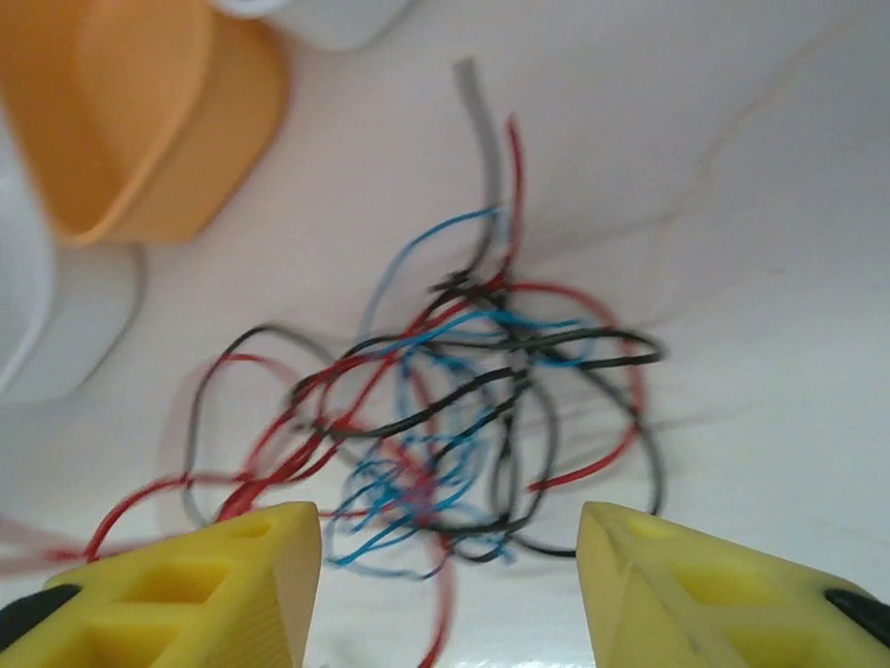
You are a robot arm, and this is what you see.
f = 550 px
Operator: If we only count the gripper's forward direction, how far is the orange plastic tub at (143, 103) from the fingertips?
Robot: approx. 33.6 centimetres
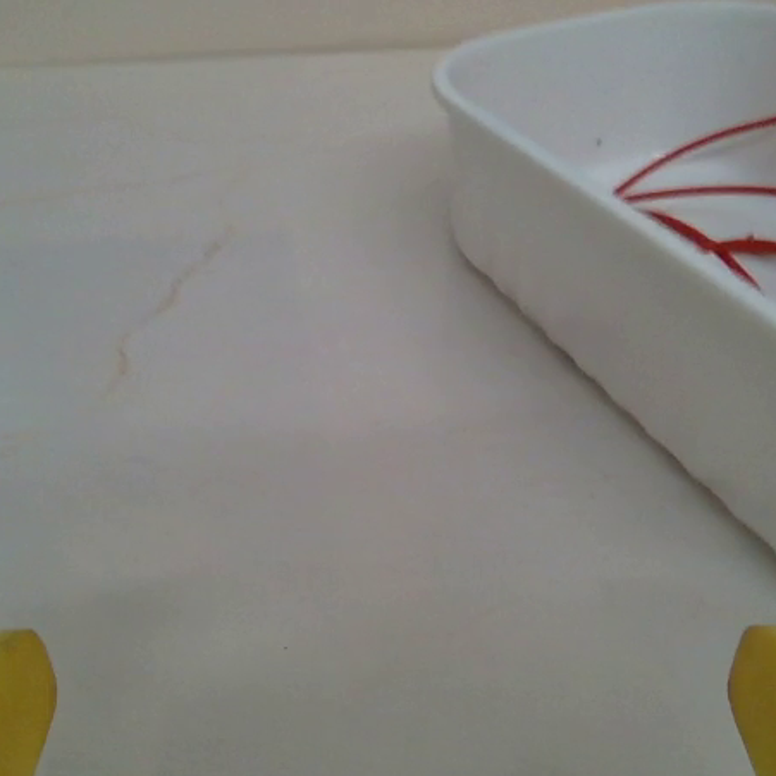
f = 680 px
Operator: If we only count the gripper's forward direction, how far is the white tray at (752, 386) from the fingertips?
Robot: approx. 5.7 centimetres
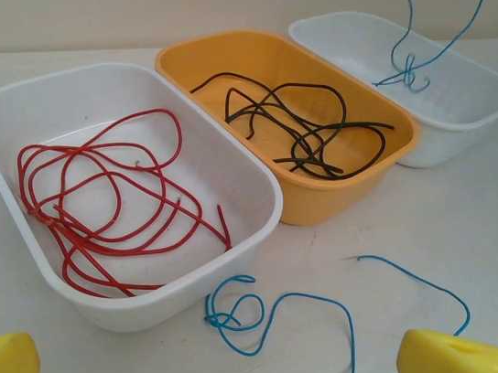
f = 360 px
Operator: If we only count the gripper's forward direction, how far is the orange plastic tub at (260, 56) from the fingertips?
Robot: approx. 39.7 centimetres
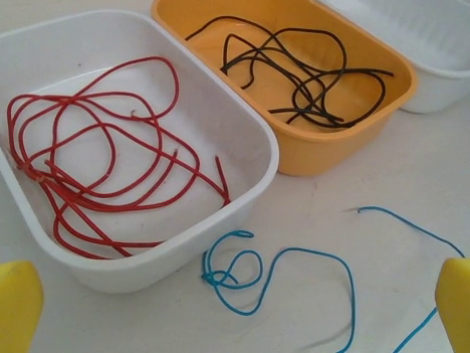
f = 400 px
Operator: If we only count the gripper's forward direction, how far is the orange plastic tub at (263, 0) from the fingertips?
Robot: approx. 41.0 centimetres
